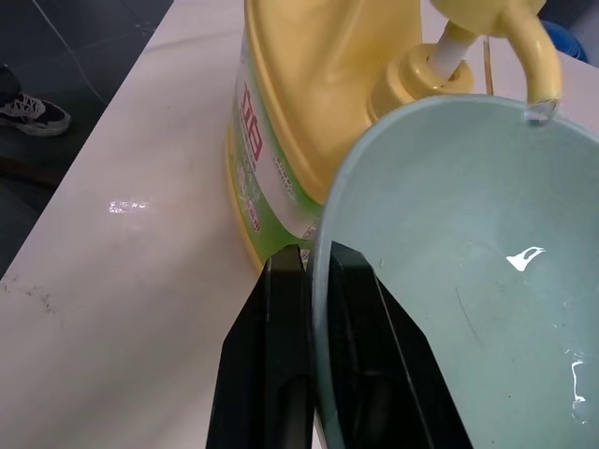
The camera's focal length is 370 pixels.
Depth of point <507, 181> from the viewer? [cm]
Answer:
13.1 centimetres.
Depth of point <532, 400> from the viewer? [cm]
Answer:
12.9 centimetres.
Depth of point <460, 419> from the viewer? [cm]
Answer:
5.7 centimetres.
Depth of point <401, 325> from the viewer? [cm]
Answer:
6.6 centimetres.
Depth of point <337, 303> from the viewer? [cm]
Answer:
7.1 centimetres.
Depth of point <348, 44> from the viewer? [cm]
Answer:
14.1 centimetres.
